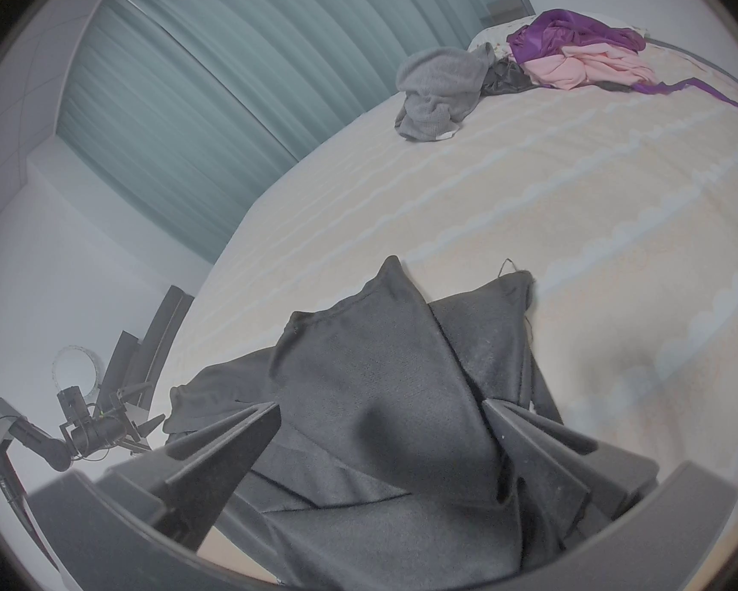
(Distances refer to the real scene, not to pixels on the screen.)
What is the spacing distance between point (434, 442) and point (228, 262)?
0.836m

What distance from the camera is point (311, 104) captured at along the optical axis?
1.117 metres

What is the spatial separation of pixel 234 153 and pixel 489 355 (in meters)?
1.955

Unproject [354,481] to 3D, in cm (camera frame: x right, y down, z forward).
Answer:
(-0.9, 11.0, 10.8)

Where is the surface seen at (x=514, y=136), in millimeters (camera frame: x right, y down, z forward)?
(170, -188, 196)

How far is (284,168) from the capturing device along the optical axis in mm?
1457

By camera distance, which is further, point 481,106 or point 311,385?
point 481,106

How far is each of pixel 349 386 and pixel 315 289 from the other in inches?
5.39

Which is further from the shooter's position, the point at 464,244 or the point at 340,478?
the point at 464,244

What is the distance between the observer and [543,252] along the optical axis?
0.399 feet

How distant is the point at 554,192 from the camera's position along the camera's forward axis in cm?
13.4

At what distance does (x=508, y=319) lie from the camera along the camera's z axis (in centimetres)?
10.8

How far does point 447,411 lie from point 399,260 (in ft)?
0.414

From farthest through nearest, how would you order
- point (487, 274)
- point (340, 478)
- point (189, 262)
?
point (189, 262), point (487, 274), point (340, 478)

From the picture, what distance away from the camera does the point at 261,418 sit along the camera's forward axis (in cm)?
7.6

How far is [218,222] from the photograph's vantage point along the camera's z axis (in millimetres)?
1834

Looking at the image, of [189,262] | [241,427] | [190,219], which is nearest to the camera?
[241,427]

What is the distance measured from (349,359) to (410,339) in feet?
0.170

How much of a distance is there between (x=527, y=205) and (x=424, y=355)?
0.144 m

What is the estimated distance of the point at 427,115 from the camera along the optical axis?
0.852ft

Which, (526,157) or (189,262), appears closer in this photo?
(526,157)

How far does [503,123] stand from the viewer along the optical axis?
0.222m

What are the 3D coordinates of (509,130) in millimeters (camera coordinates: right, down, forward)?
(174, -205, 206)
